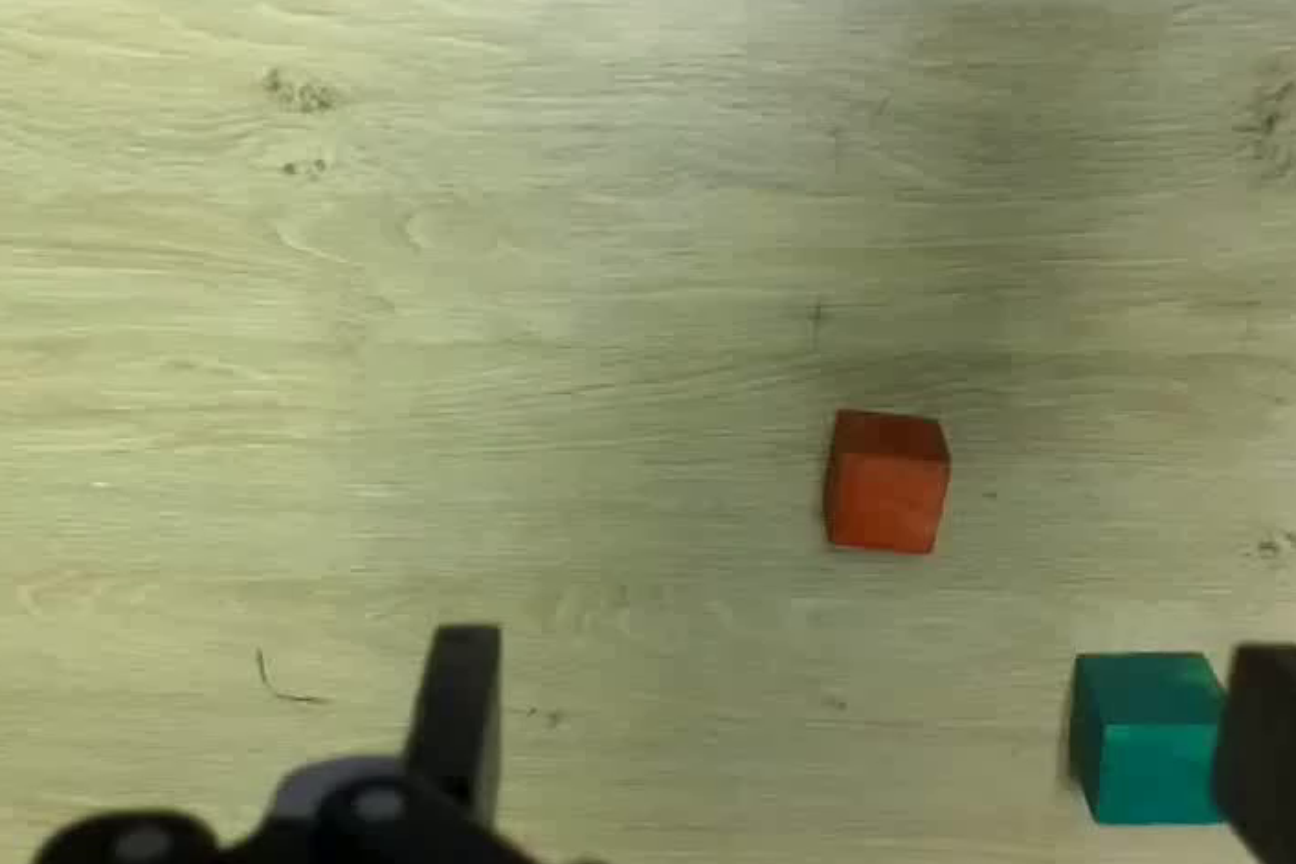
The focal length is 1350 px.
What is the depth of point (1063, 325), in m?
0.487
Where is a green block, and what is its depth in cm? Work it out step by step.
Position in the image: (1146, 696)
Opposite edges: (1145, 653), (1145, 824)
Size in pixels = 824 - 653 = 171 px
True size: about 6.8 cm
Distance from the camera = focal length * true size / size in pixels = 1350 * 6.8 / 171 = 53.7 cm
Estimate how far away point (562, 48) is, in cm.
45.7
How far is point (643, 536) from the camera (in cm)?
54.4
